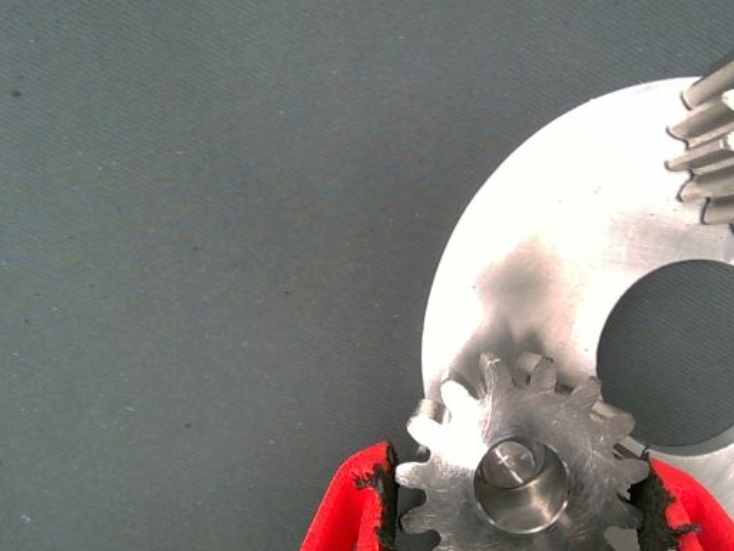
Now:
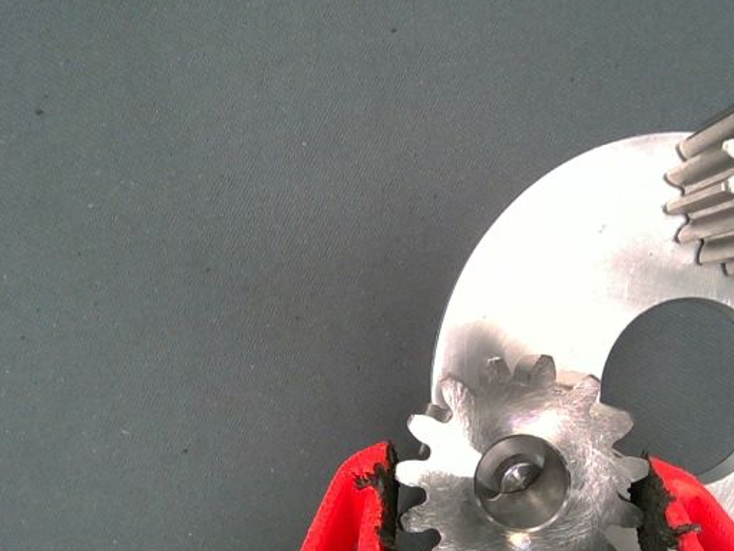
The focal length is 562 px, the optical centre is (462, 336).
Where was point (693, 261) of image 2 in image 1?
[697, 221]
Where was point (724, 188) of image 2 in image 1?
[723, 146]
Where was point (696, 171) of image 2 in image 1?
[697, 124]
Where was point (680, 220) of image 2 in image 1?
[683, 176]
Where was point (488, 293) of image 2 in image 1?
[477, 262]
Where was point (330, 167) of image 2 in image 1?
[310, 136]
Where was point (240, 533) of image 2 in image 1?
[245, 501]
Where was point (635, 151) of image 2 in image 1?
[634, 102]
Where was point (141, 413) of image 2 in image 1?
[143, 391]
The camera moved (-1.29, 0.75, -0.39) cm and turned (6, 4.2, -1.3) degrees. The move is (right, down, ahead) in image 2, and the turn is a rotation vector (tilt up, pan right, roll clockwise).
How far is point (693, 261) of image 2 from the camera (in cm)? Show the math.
In image 1: (697, 221)
Lens distortion: small
Without the rotation = (697, 221) rotated by (-6, -4.2, 1.3) degrees = (649, 288)
Disparity in x = 649 - 693 = -44 px
Pixels from centre = 649 - 462 = 187 px
Depth = (focal length · move right - pixels from centre · move ahead) / disparity = (562 · (-1.29) - 187 · (-0.39)) / (-44) = (-724.98 - (-72.93)) / (-44) = -652.05 / (-44) = 14.8 cm
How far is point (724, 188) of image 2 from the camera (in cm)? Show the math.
In image 1: (723, 146)
Lens distortion: small
Without the rotation = (723, 146) rotated by (-6, -4.2, 1.3) degrees = (671, 219)
Disparity in x = 671 - 724 = -53 px
Pixels from centre = 671 - 462 = 209 px
Depth = (focal length · move right - pixels from centre · move ahead) / disparity = (562 · (-1.29) - 209 · (-0.39)) / (-53) = (-724.98 - (-81.51)) / (-53) = -643.47 / (-53) = 12.1 cm
